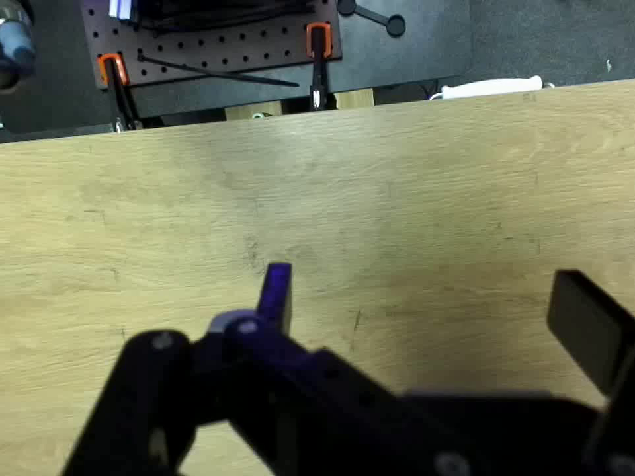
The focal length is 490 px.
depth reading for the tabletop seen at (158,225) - 47 cm.
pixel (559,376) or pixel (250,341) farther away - Pixel (559,376).
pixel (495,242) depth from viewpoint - 45 cm.
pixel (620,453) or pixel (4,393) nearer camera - Pixel (620,453).
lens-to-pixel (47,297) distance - 50 cm.
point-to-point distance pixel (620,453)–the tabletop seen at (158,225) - 45 cm.
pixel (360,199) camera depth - 45 cm.
